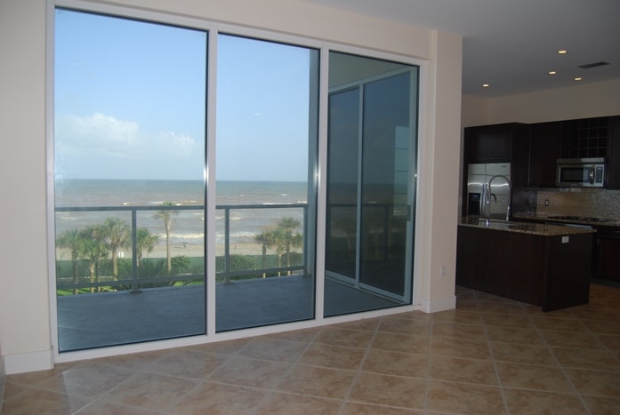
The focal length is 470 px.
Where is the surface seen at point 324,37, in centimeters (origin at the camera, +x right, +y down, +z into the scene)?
(12, -148, 411)

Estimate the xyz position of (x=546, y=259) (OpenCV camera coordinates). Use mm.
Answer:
(2406, 525, 4801)

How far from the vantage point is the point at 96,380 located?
3113 millimetres

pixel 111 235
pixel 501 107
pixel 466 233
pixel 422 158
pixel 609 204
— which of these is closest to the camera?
pixel 111 235

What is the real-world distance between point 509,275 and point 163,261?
371cm

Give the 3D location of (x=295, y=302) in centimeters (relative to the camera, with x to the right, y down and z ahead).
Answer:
(-13, 87, 433)

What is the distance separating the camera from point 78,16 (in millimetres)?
3289

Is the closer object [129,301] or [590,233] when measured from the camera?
[129,301]

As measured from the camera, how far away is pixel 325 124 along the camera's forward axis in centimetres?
422

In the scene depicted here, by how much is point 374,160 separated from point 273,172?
1.16m

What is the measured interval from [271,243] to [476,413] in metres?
2.09

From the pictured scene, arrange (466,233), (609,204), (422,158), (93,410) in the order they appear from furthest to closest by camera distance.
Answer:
(609,204) > (466,233) > (422,158) > (93,410)

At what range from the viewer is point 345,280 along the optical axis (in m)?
4.57

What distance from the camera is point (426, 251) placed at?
15.7 feet

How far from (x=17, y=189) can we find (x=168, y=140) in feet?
3.49

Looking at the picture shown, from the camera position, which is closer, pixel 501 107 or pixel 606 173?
pixel 606 173

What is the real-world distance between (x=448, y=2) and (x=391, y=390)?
305cm

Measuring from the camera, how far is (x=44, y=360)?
3260mm

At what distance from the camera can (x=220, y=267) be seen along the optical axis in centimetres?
390

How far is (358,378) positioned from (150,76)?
105 inches

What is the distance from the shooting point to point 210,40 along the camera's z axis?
144 inches

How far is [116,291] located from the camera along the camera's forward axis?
357cm

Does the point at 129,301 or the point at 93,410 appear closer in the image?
the point at 93,410
